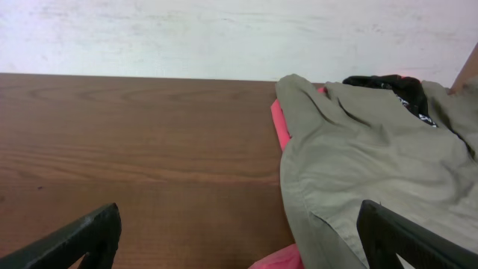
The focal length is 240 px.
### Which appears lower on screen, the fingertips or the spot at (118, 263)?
the spot at (118, 263)

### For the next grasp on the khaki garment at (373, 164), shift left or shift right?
right

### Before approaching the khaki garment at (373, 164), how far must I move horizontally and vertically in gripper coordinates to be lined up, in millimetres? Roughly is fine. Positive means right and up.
(185, -104)

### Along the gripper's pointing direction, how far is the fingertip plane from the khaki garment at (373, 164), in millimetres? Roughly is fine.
211

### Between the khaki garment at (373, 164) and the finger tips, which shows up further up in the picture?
the khaki garment at (373, 164)

